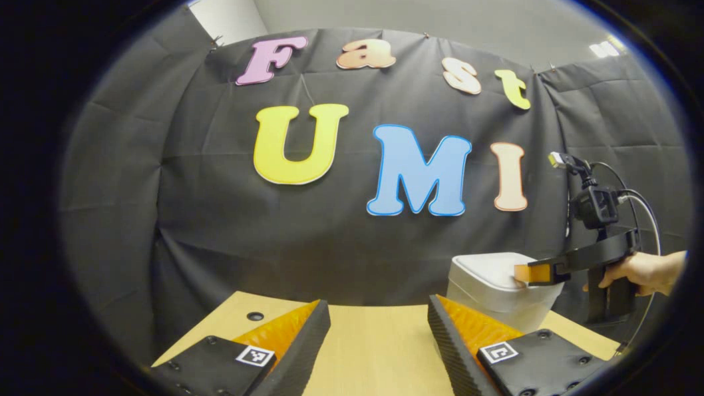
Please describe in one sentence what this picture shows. A fisheye view shows a gripper's two jaws over a light wooden table, with a hand-held device at a white lidded container on the right and colourful letters reading "Fast UMI" on a black cloth backdrop.
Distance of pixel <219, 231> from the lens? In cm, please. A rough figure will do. 73
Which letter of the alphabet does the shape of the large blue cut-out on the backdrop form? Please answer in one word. M
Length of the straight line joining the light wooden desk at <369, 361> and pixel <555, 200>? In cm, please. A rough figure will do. 120
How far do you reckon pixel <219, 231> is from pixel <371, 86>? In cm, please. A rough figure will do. 92
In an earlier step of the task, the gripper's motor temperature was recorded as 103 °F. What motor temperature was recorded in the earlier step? The recorded motor temperature was 103 °F.
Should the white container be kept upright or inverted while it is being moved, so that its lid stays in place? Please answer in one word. Upright
